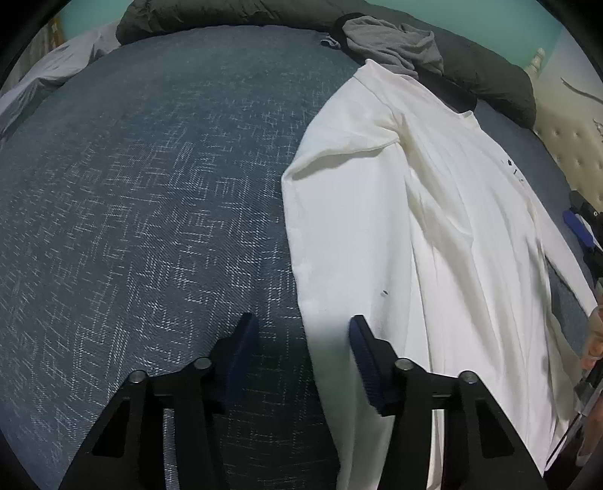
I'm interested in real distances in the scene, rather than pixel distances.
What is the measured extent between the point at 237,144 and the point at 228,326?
14.2cm

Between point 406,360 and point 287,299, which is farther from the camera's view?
point 287,299

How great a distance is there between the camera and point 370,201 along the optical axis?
0.17 meters

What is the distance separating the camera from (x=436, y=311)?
0.443 ft

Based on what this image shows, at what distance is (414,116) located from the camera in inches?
9.79

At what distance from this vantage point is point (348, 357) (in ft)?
0.38

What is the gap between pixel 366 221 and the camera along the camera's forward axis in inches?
6.11

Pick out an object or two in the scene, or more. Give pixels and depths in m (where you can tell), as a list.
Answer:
- white shirt (433, 245): 0.154 m
- dark rolled duvet (234, 14)
- blue bedspread (150, 210): 0.133 m
- grey garment (392, 41)

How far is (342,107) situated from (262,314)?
22.0 centimetres

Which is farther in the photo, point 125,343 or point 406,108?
point 406,108

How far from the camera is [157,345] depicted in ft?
0.33

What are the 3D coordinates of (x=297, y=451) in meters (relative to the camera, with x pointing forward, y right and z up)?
(0.089, -0.003, -0.101)

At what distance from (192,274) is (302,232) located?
7.1 centimetres

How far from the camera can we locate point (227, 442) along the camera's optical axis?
8.5cm

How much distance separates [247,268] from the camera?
131 mm

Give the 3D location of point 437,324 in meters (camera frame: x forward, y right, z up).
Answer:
(0.131, 0.089, -0.045)

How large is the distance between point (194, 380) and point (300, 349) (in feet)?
0.21

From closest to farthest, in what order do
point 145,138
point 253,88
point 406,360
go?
point 406,360 → point 145,138 → point 253,88
